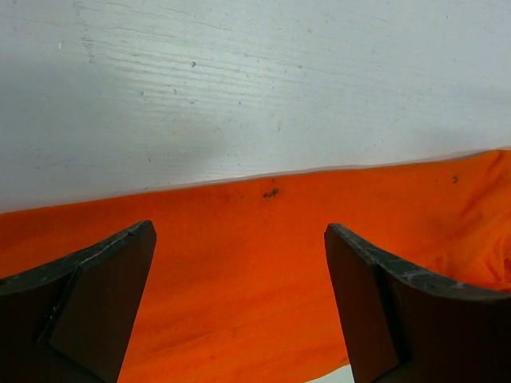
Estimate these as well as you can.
### fingertips to the orange cloth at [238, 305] under 0.07 m? Answer yes or no.
No

